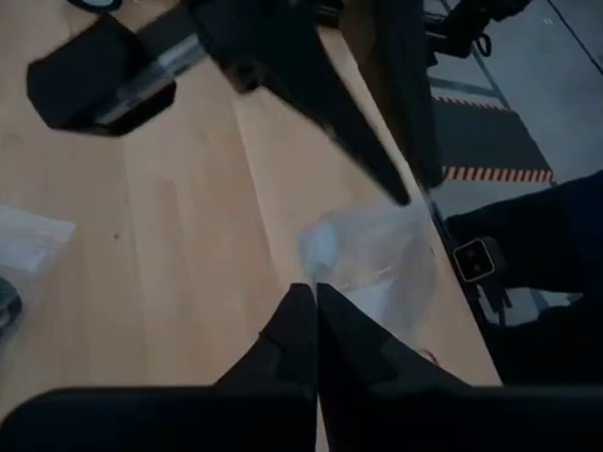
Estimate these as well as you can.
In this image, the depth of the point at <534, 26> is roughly 336 cm.
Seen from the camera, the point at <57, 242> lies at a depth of 31 cm.
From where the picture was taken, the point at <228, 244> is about 39 cm away.
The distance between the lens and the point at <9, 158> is 34 cm.
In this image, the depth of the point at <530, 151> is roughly 232 cm.
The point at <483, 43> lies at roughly 79 cm from the camera.
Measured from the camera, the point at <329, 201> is 48 cm away.
